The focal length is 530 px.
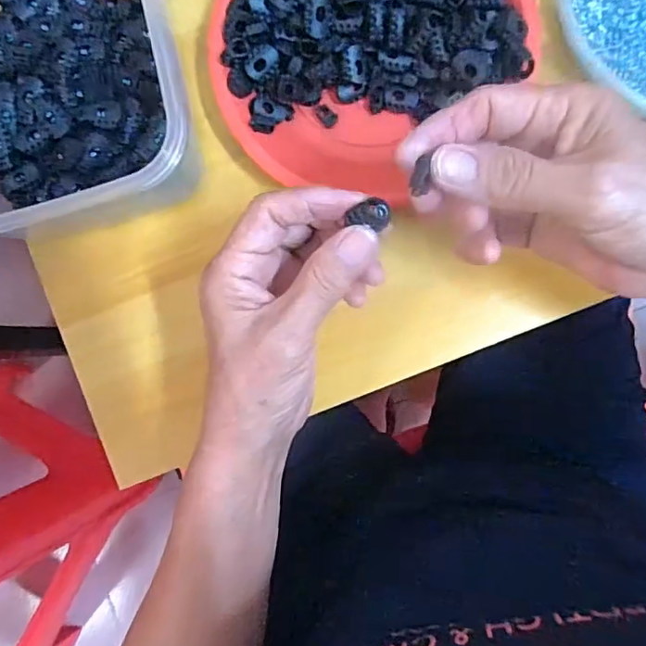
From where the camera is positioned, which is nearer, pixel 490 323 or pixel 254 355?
pixel 254 355

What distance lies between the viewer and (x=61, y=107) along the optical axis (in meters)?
0.325

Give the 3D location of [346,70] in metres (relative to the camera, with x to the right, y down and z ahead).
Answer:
(0.014, -0.155, 0.322)

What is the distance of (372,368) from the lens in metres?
0.349

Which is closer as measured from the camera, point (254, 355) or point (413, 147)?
point (413, 147)

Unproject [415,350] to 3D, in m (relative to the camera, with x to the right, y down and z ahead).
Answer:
(0.061, 0.018, 0.349)

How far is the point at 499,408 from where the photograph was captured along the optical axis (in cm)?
40.1

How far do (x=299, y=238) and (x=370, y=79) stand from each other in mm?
137

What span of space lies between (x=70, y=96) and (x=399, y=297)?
24.2 centimetres

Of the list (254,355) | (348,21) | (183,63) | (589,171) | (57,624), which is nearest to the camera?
(589,171)

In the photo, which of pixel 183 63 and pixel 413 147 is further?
pixel 183 63

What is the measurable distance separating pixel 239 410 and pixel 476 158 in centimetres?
15.0

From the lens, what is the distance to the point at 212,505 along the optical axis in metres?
0.264

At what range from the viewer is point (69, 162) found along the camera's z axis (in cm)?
33.1

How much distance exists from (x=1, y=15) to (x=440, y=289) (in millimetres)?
345

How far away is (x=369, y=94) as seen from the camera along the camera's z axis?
0.335m

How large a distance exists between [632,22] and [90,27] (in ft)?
1.109

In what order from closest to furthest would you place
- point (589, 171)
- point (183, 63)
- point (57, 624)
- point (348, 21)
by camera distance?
point (589, 171) → point (348, 21) → point (183, 63) → point (57, 624)

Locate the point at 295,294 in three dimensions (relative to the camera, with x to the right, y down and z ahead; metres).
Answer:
(-0.013, -0.013, 0.232)

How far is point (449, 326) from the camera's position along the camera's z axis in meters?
0.346

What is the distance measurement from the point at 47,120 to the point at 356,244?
0.227 metres

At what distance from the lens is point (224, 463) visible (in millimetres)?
256

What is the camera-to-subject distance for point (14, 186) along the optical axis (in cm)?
34.4
